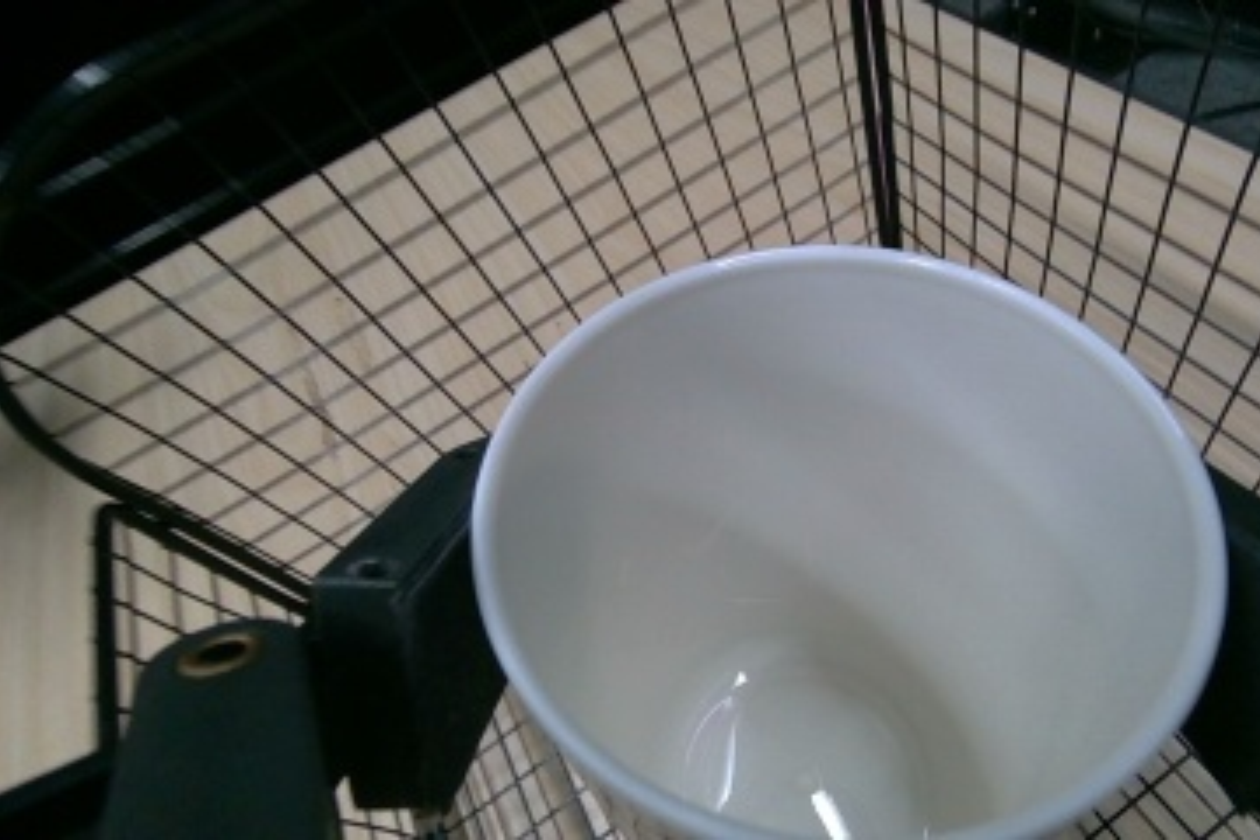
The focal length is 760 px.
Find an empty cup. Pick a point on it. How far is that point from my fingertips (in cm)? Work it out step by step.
Where the fingertips would meet: pixel (796, 478), depth ≈ 11.2 cm
Empty cup: pixel (855, 561), depth ≈ 11.1 cm
Ahead = object depth − fingertip depth = 11.1 − 11.2 = -0.1 cm
Right of the fingertips ≈ 0.8 cm
Down from the fingertips ≈ 1.2 cm
Straight-line distance = √(ahead² + right² + down²) = √((-0.1)² + 0.8² + 1.2²) = 1.4 cm
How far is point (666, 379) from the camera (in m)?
0.09
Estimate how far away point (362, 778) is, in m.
0.07
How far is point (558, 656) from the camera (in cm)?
7.5
